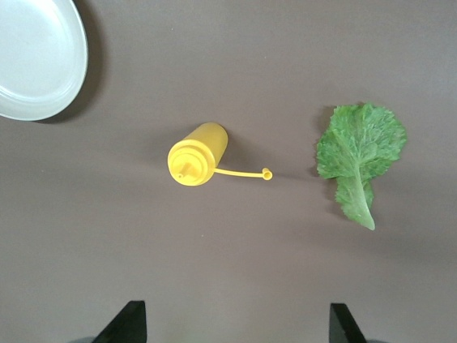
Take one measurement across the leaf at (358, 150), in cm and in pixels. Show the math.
True size: about 13.9 cm
Opposite edges: (339, 203), (375, 106)
Apparent size = sqrt((375 - 339)^2 + (203 - 106)^2) = 103 px
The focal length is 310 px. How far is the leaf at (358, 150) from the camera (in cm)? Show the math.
Depth = focal length * true size / apparent size = 310 * 13.9 / 103 = 41.8 cm
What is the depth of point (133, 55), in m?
0.408
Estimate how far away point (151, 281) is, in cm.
53.4
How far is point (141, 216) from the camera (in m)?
0.491
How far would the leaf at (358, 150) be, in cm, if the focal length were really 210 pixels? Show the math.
Depth = focal length * true size / apparent size = 210 * 13.9 / 103 = 28.3 cm
